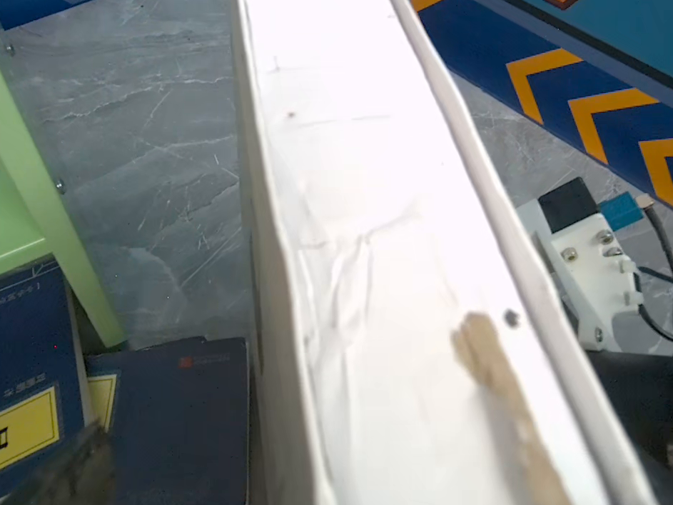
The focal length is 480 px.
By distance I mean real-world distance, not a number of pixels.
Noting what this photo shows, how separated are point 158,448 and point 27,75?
38.6cm

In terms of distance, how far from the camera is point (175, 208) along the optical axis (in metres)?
0.399

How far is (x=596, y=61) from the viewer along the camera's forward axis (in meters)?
0.473

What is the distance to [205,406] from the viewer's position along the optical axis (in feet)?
0.969

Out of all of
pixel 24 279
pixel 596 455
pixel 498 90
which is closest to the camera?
pixel 596 455

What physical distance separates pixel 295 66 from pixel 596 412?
0.090m

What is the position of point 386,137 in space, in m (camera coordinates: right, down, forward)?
(0.011, -0.024, 0.104)

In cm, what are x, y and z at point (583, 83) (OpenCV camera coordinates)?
(26.9, -17.3, 49.6)

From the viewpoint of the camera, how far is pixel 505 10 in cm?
50.9

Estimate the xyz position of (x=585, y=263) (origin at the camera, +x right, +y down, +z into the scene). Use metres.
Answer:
(0.123, 0.003, 0.236)

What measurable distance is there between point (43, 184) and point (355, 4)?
0.520ft

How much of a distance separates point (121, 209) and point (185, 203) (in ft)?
0.163

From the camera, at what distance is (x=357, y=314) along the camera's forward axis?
0.084 metres

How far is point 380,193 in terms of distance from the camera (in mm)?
97

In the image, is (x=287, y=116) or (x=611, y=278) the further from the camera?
(x=611, y=278)

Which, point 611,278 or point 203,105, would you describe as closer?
point 611,278

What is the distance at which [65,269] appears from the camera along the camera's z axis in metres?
0.253

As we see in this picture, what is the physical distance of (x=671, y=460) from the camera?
16.6 centimetres

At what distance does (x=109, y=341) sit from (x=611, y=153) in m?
0.517

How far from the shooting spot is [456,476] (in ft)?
0.243

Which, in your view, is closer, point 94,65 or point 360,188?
point 360,188

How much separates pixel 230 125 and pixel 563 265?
0.329m

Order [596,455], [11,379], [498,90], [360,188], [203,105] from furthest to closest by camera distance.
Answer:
[498,90] > [203,105] > [11,379] > [360,188] > [596,455]
